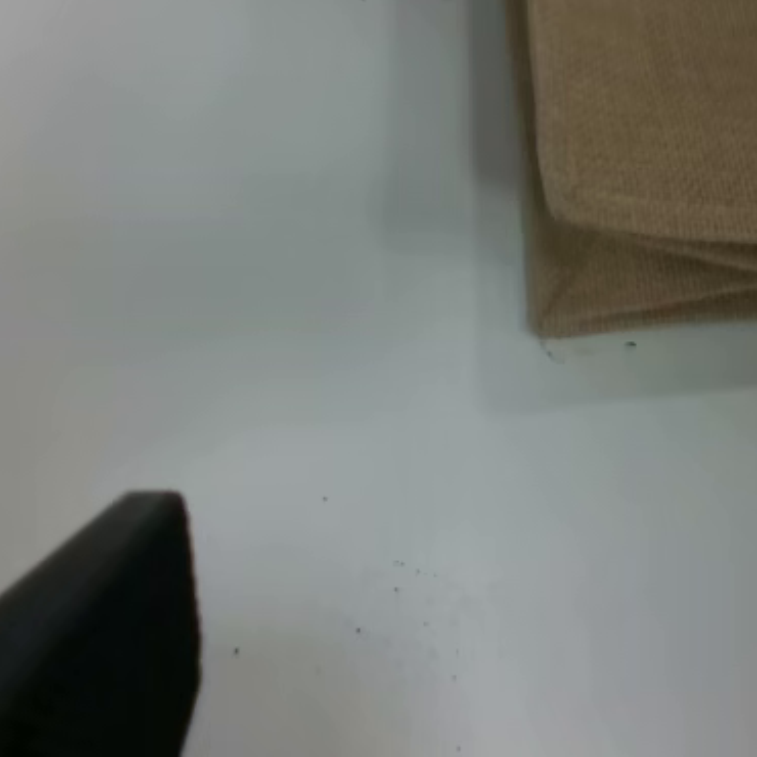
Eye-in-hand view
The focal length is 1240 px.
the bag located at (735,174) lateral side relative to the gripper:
right
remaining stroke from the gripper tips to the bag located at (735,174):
9 inches
